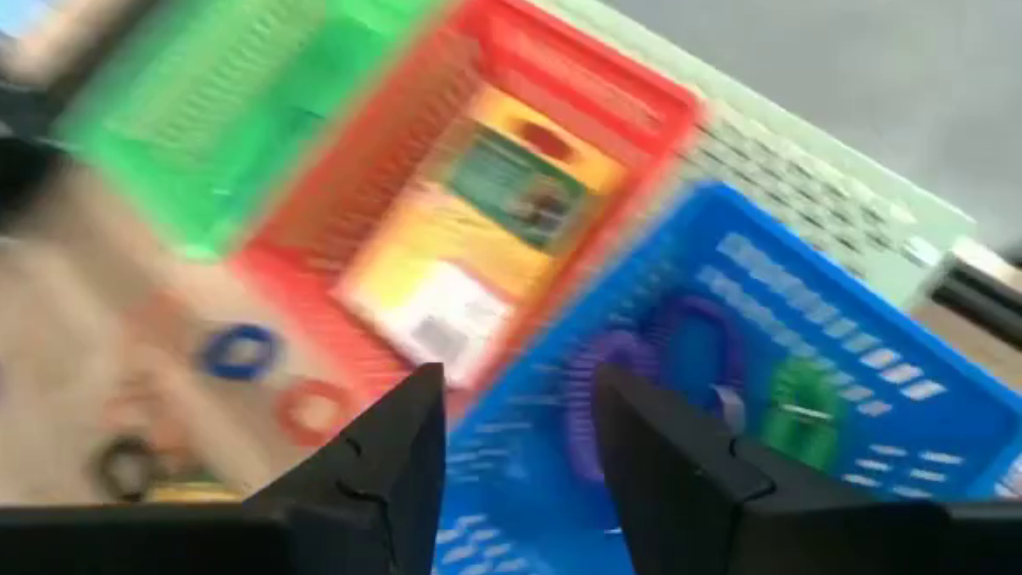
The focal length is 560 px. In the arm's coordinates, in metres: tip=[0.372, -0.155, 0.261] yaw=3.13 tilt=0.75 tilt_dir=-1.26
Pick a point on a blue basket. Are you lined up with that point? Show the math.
Blue basket: pixel (883, 365)
Where the gripper would land if lowered vertically: (615, 451)
Gap right in the image ≈ 0.092 m
Gap up in the image ≈ 0.015 m
Image right, in the arm's axes = (cos(yaw), sin(yaw)) = (cos(3.13), sin(3.13)) = (-1.000, 0.012)
Image up, in the arm's axes = (-sin(yaw), cos(yaw)) = (-0.012, -1.000)
Move = gap right × image right + gap up × image up = 0.092 × (-1.000, 0.012) + 0.015 × (-0.012, -1.000) = (-0.092, -0.014) m
Target = tip + move = (0.372, -0.155) + (-0.092, -0.014) = (0.280, -0.169) m
Distance to move = √((-0.092)² + (-0.014)²) = 0.093 m
Lined up (within 0.02 m)? 0.093 ≥ 0.02, so no
